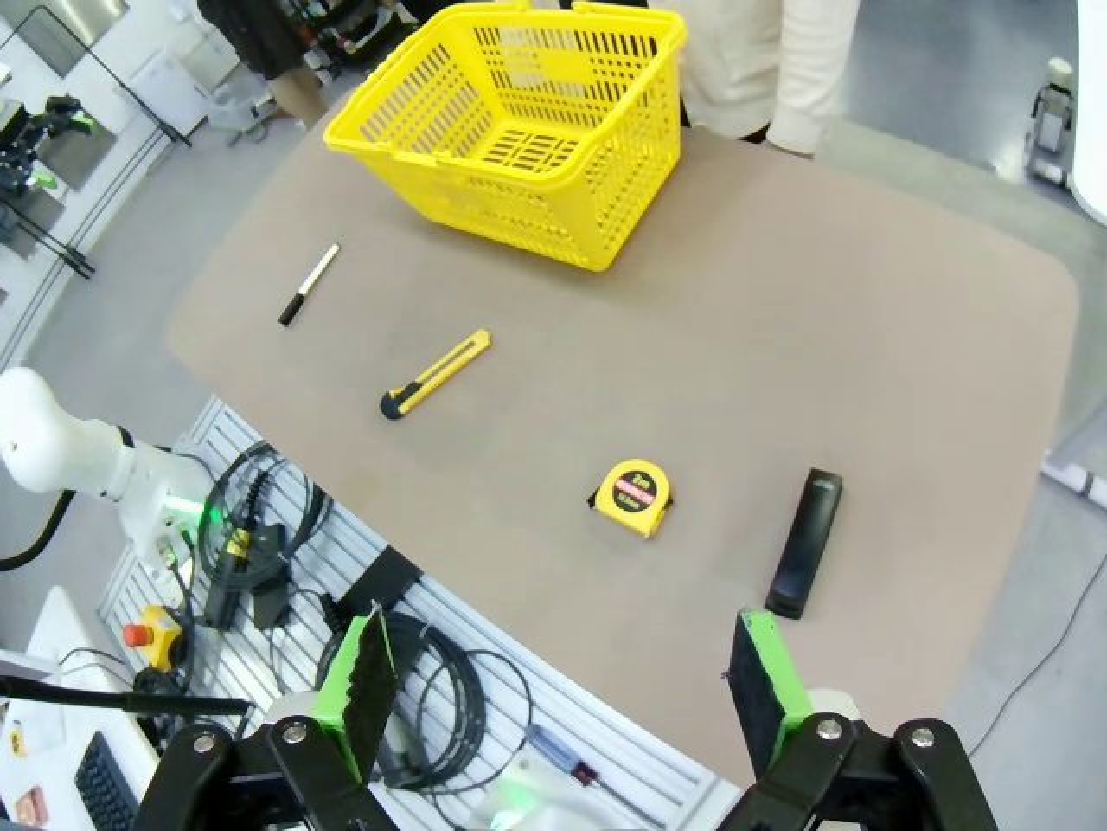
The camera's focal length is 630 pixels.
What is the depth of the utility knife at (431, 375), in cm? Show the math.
True size: about 14.6 cm
Endpoints: (383, 415), (486, 331)
Apparent size = sqrt((486 - 383)^2 + (415 - 331)^2) = 133 px
Depth = focal length * true size / apparent size = 630 * 14.6 / 133 = 69.2 cm
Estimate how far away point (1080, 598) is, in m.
1.048
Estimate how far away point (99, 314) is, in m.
2.808
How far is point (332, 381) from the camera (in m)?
0.734
